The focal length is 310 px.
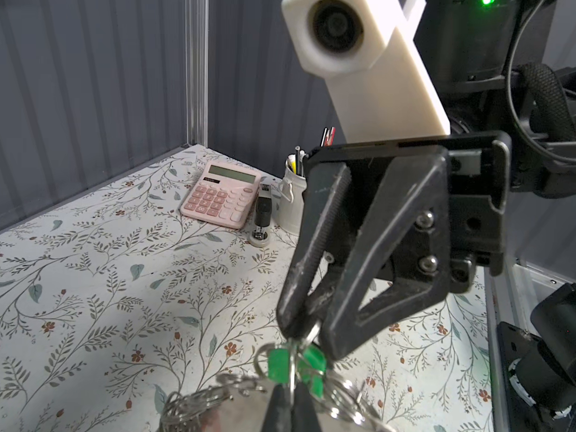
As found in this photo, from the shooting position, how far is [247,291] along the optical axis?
462mm

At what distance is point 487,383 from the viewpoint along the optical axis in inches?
16.05

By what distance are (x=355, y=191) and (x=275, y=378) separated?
0.315 ft

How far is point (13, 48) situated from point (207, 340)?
45.8 centimetres

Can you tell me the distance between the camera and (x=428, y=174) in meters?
0.129

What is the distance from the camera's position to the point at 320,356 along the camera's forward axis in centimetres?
10.9

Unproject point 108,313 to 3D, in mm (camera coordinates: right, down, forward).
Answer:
(-228, 117, 397)

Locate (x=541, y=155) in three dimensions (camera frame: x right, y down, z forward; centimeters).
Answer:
(15.2, -3.4, 18.7)

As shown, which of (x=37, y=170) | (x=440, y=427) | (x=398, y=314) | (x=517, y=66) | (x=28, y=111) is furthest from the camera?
(x=37, y=170)

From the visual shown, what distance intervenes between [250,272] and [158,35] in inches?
19.51

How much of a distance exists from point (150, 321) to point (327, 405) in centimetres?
36.6

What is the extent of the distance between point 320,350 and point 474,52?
17.0 cm

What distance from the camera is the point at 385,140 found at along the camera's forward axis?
6.29 inches

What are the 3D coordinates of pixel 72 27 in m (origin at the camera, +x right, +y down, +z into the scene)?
(-0.336, -0.274, 0.496)

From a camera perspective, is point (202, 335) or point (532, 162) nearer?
point (532, 162)

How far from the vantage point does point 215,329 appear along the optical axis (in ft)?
1.327

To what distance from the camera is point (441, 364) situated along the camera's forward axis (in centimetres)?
42.0

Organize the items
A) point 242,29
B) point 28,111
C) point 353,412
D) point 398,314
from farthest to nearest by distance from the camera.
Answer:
point 242,29 → point 28,111 → point 398,314 → point 353,412

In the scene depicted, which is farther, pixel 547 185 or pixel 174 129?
pixel 174 129

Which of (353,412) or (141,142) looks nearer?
(353,412)

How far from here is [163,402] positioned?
32.7 centimetres

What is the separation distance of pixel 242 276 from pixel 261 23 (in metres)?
0.494

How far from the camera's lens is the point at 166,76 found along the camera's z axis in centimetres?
70.1
